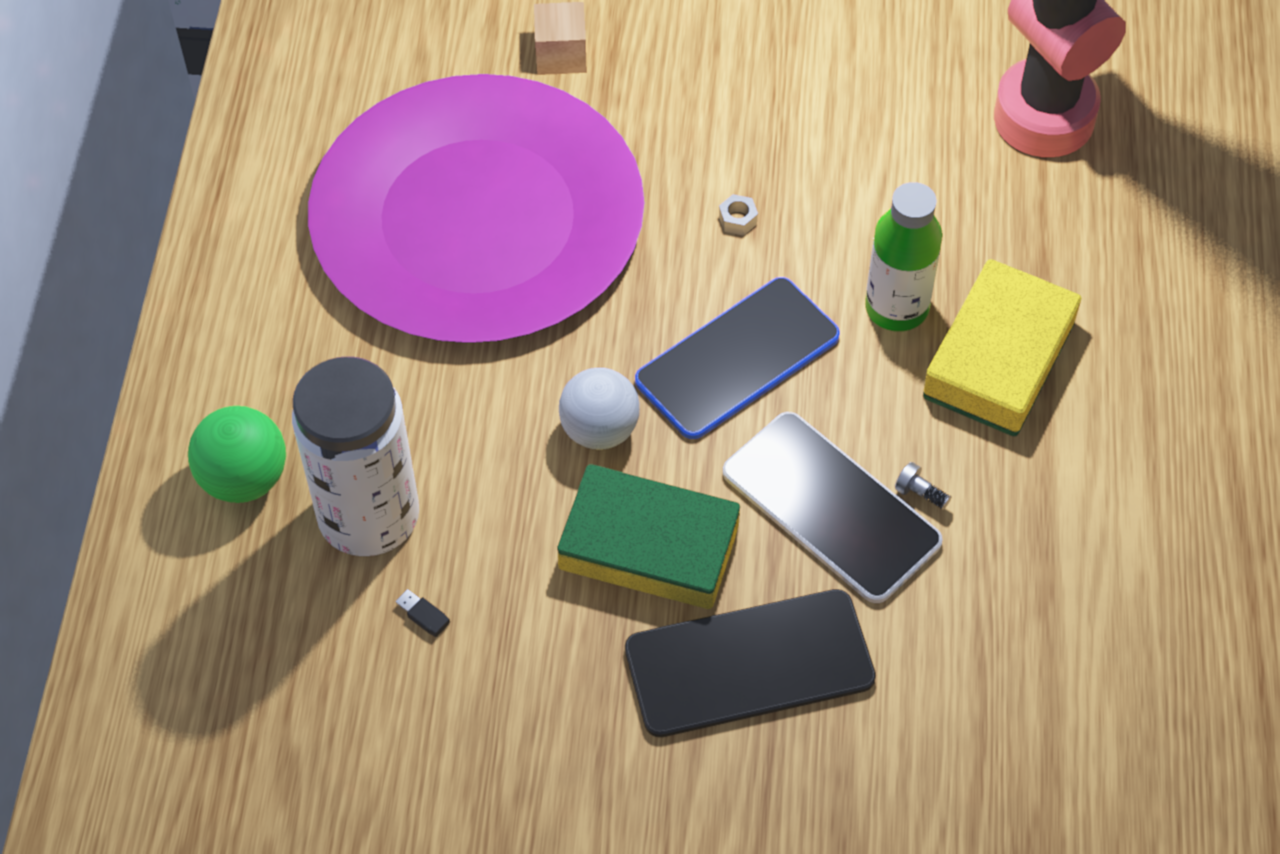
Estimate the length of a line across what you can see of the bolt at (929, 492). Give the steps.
Actual size: about 3.9 cm
Opposite edges: (900, 472), (947, 504)
Apparent size = sqrt((947 - 900)^2 + (504 - 472)^2) = 57 px
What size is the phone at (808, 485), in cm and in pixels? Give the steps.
Actual size: about 15.0 cm
Opposite edges: (752, 438), (912, 573)
Apparent size = sqrt((912 - 752)^2 + (573 - 438)^2) = 209 px
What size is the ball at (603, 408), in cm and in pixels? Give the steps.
Actual size: about 5.6 cm
Opposite edges: (558, 408), (639, 408)
Apparent size = 639 - 558 = 81 px
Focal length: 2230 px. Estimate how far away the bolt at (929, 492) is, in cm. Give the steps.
Distance from the camera = focal length * actual size / apparent size = 2230 * 3.9 / 57 = 152.6 cm
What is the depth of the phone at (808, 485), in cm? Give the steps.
Distance from the camera = focal length * actual size / apparent size = 2230 * 15.0 / 209 = 160.0 cm
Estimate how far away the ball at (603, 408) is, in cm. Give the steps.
Distance from the camera = focal length * actual size / apparent size = 2230 * 5.6 / 81 = 154.2 cm
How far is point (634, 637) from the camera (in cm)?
148.1
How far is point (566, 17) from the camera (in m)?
1.73
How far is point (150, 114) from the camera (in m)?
2.19
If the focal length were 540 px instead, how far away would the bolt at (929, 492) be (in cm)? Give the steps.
Distance from the camera = focal length * actual size / apparent size = 540 * 3.9 / 57 = 36.9 cm
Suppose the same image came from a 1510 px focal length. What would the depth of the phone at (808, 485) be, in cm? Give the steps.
Distance from the camera = focal length * actual size / apparent size = 1510 * 15.0 / 209 = 108.4 cm
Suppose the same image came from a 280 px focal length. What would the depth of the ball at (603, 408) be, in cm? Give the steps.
Distance from the camera = focal length * actual size / apparent size = 280 * 5.6 / 81 = 19.4 cm
